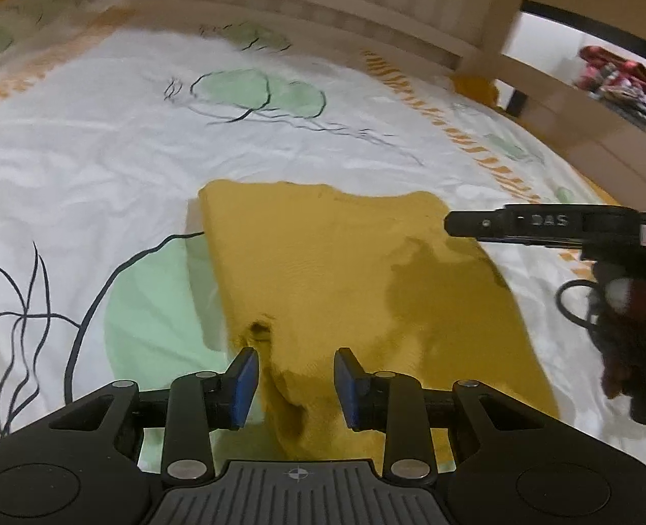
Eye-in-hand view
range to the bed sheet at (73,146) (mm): 297
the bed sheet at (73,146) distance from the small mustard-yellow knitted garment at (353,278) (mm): 295
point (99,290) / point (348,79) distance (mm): 826
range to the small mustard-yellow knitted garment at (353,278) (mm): 225
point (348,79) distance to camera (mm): 845
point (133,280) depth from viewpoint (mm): 204
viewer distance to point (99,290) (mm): 186
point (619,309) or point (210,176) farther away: point (210,176)
